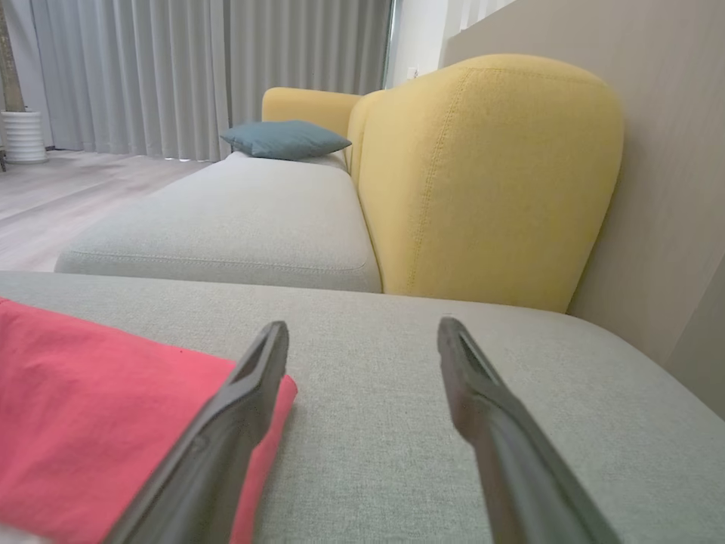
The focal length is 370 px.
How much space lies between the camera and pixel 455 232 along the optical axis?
0.56 m

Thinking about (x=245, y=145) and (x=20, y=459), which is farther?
(x=245, y=145)

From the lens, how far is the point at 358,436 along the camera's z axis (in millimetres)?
241

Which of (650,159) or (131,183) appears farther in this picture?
(131,183)

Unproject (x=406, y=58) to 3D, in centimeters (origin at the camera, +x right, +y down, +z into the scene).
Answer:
(28.6, -138.4, 252.3)

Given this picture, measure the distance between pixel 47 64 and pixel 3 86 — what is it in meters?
0.68

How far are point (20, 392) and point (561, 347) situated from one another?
45.4cm

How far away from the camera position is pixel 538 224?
557mm

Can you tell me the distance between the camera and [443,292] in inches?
23.51

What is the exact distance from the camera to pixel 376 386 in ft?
0.94

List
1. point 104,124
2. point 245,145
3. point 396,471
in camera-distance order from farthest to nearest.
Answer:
point 104,124 > point 245,145 > point 396,471

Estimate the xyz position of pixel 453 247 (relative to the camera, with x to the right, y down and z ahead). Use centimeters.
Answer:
(13.7, -3.6, 56.9)

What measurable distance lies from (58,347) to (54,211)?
6.899ft

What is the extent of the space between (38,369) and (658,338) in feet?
2.11

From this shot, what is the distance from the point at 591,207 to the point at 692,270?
155 millimetres

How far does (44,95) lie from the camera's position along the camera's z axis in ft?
10.79

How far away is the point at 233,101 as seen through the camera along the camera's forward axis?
348.4cm

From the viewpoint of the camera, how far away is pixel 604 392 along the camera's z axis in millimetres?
328

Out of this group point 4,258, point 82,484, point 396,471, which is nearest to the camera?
point 82,484

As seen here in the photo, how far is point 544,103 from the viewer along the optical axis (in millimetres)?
508

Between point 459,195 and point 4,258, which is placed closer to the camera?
point 459,195

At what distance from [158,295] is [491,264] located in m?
0.46

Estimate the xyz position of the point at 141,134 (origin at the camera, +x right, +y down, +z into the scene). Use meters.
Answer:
(-2.051, -1.277, 3.495)
